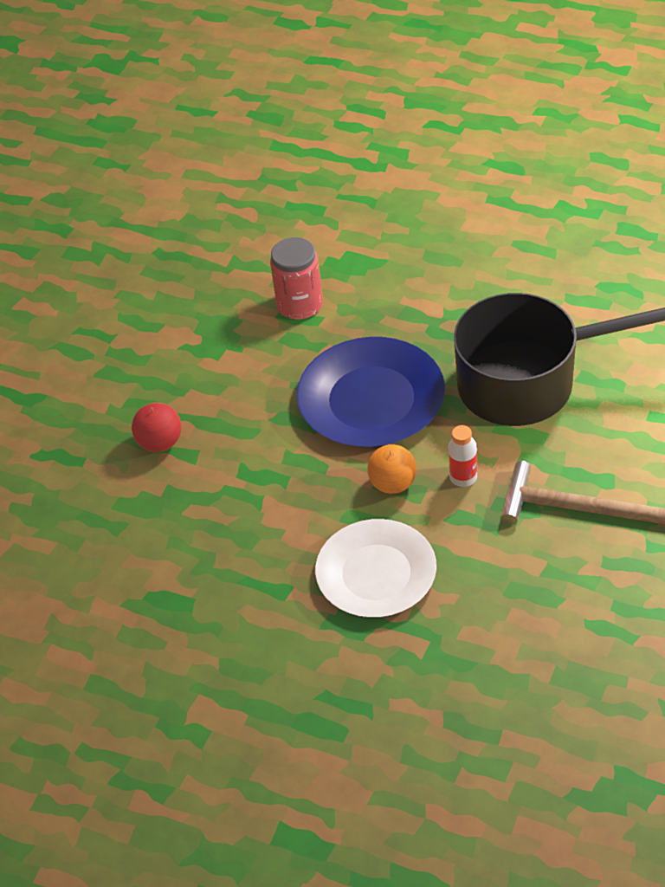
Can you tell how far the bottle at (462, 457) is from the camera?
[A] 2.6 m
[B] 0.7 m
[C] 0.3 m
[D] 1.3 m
A
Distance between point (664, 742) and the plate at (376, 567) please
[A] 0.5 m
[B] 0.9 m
A
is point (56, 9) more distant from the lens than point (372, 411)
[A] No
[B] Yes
B
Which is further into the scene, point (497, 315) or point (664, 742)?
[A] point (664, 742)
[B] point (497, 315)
B
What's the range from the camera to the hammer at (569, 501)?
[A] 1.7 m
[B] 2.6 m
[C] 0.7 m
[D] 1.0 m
B
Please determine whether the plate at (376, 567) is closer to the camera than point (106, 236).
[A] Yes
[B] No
A
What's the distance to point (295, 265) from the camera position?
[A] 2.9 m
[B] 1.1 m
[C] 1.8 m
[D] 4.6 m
A
